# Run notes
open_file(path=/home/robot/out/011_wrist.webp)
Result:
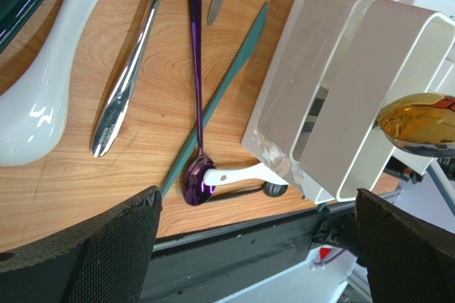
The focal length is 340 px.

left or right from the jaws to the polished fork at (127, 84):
Left.
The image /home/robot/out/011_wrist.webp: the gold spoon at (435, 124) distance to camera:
7.0 inches.
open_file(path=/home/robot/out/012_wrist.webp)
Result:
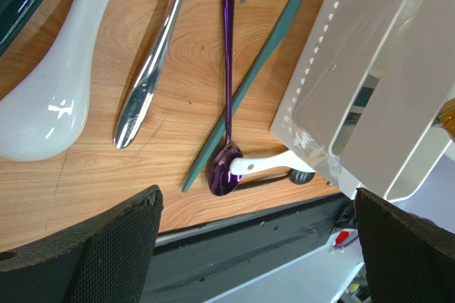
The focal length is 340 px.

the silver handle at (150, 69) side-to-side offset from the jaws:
Left by 2.5 inches.
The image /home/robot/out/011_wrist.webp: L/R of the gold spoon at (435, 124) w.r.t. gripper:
Right.
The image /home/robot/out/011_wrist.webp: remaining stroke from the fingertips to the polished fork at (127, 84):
3.8 inches.
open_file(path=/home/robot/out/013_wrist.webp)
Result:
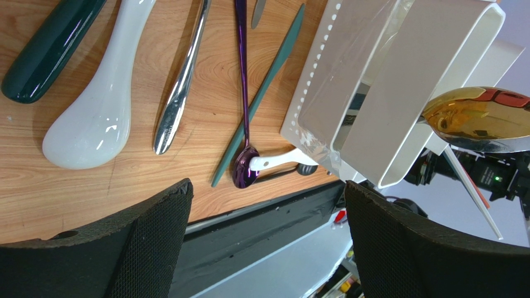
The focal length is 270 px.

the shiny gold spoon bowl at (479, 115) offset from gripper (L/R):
Right by 4.5 inches.
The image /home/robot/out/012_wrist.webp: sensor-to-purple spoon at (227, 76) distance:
9.7 inches.
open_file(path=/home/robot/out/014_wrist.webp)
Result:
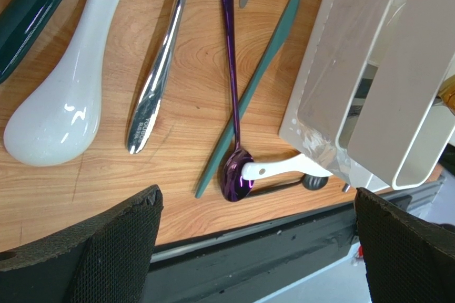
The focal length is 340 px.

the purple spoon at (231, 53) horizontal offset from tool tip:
Left by 0.8 inches.
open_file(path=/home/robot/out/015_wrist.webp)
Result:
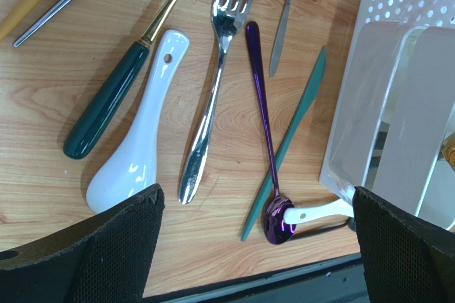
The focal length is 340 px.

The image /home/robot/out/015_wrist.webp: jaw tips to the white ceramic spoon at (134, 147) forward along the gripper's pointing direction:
2.5 inches.
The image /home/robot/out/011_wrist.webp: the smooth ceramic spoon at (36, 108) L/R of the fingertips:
Left.
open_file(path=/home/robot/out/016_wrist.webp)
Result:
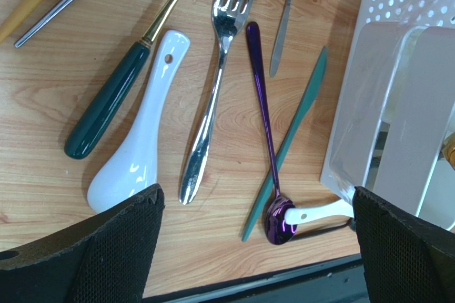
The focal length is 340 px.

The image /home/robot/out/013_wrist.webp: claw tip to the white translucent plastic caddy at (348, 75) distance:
4.3 inches.
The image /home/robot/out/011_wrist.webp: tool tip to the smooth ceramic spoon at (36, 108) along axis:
2.1 inches.
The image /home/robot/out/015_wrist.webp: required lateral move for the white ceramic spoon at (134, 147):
Left.
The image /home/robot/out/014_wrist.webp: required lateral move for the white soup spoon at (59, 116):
Left.
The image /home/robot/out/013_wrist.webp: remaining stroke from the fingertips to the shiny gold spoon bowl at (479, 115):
1.1 inches.
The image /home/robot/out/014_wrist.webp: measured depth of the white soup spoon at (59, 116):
6.9 inches.
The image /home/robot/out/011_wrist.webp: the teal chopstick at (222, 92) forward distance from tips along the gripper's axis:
5.6 inches.
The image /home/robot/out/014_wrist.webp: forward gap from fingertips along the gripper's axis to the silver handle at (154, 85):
3.4 inches.
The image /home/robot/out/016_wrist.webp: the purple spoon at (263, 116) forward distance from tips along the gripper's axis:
4.8 inches.
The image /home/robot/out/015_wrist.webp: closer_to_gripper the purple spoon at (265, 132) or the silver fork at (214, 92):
The silver fork.
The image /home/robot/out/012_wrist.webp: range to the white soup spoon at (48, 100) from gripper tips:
4.3 inches.
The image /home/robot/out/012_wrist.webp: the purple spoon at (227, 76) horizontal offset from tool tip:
Left by 0.9 inches.
